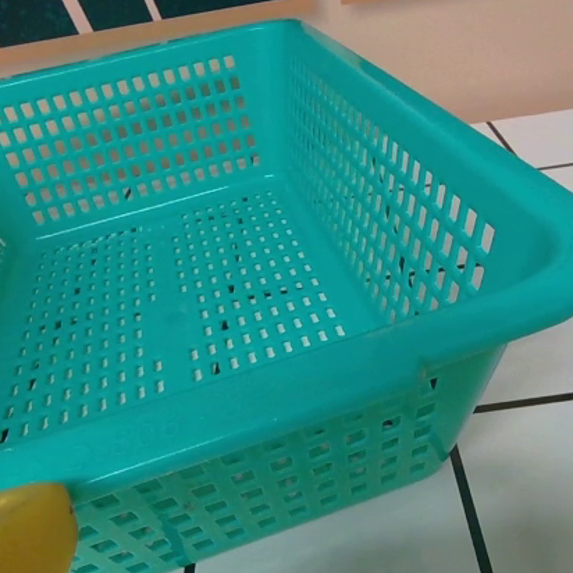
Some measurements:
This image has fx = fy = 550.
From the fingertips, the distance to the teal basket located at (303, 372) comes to 29 mm.
